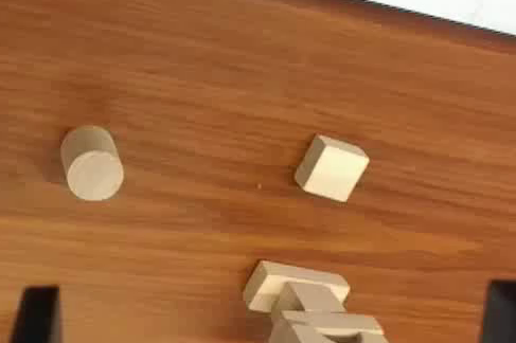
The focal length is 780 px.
the pale rectangular block at pixel (335, 162) width (real):
32mm
the pale rectangular block at pixel (335, 162) depth (from camera):
429mm
